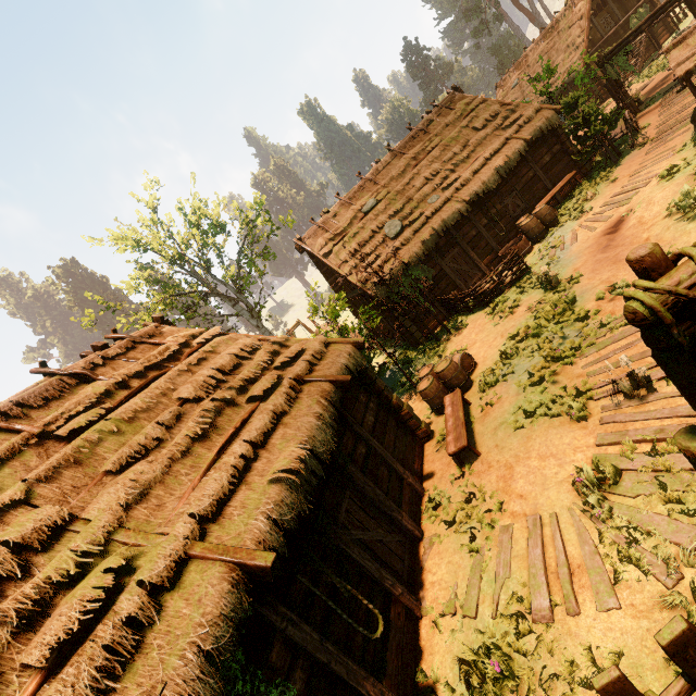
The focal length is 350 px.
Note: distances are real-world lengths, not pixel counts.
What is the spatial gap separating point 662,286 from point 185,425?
672cm

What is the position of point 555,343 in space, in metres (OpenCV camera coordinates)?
(5.23, -0.12, 8.79)

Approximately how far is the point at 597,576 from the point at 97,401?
880 cm

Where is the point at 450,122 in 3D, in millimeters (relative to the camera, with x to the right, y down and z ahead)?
(5542, -12168, 18766)

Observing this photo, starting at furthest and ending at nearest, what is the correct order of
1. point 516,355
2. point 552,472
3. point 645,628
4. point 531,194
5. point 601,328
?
point 531,194 > point 516,355 > point 601,328 > point 552,472 > point 645,628

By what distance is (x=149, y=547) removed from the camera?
418cm

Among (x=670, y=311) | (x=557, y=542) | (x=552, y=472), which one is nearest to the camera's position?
(x=670, y=311)

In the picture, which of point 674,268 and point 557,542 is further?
point 557,542

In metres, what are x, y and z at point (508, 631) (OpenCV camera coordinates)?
(2.22, 3.92, 4.82)

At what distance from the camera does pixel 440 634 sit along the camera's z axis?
214 inches

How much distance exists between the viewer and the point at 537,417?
7152 mm

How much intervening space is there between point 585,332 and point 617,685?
727cm

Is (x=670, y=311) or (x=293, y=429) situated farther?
(x=293, y=429)

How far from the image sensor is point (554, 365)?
8141 mm

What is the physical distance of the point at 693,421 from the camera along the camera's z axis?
511 cm

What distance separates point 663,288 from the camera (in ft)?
6.75

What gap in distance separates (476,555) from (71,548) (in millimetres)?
5907

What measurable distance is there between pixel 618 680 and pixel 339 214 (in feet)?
62.3

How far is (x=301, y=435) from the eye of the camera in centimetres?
603

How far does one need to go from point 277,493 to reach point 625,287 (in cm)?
927

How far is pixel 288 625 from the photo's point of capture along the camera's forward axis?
4270 mm

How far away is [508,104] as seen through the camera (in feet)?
58.2
